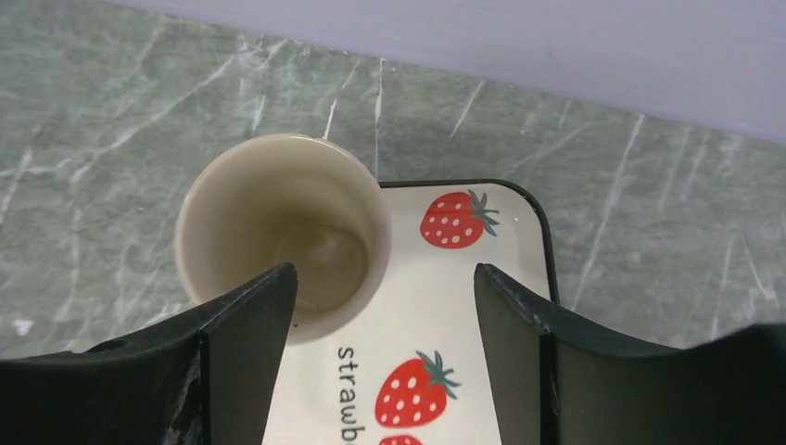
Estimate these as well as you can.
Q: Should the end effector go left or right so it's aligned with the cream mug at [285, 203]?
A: left
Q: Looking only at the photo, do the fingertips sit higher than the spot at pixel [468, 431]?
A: yes
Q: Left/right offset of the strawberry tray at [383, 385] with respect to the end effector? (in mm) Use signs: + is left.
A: +7
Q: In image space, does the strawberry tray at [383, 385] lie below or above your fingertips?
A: below
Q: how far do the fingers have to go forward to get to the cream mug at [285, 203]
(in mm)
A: 78
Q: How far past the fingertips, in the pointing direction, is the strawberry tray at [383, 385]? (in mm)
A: 16
